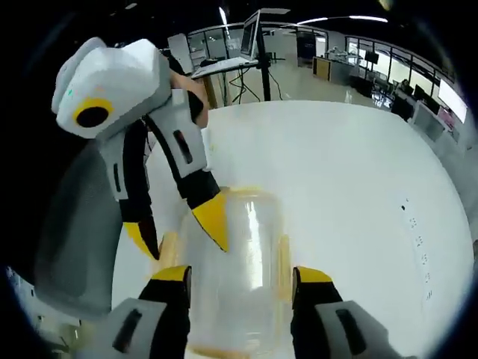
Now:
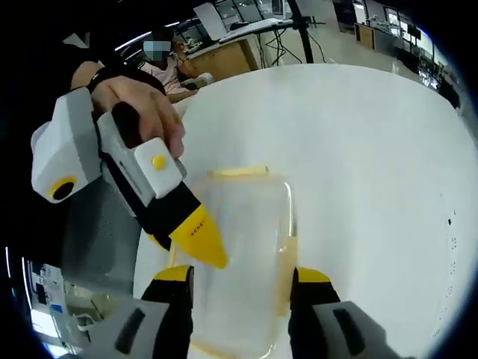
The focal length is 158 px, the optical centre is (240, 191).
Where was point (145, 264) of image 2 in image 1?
[123, 288]
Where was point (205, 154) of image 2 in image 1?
hidden
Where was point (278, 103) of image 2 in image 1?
[241, 138]
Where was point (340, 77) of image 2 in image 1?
[295, 112]
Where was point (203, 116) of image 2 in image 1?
hidden
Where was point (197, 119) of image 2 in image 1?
hidden
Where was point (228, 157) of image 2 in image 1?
hidden
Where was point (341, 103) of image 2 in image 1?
[295, 135]
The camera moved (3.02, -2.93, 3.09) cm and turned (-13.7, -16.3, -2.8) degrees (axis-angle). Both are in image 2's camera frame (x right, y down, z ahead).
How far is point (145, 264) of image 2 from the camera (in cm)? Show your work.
Match in image 1: (123, 288)
Lens distortion: too large to triangulate
Depth ~ 23.4 cm
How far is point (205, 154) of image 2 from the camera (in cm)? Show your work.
Match in image 1: hidden, so can't triangulate
Depth ~ 29.0 cm
